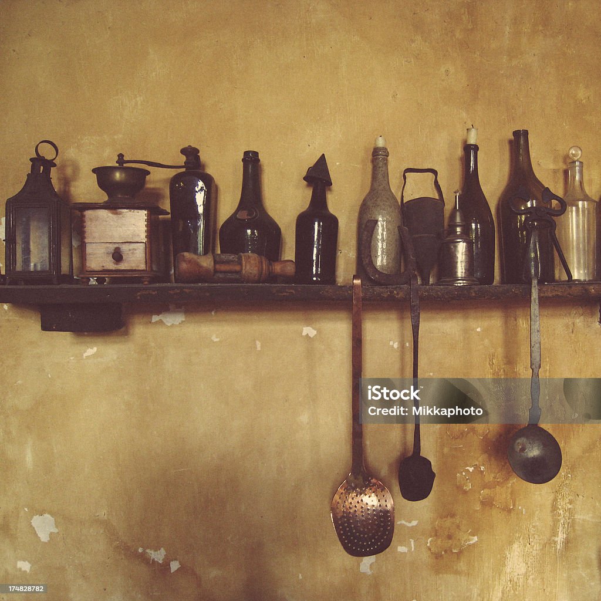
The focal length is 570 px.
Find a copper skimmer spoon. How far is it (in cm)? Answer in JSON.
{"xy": [359, 487], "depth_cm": 112.4}
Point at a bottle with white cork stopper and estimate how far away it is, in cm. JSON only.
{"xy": [382, 216], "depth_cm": 109.8}
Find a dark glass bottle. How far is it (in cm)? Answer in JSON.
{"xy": [514, 223], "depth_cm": 112.4}
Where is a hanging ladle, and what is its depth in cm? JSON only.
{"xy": [533, 438], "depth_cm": 110.0}
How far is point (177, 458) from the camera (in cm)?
117.8
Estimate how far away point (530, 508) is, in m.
1.191
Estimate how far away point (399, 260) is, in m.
1.101
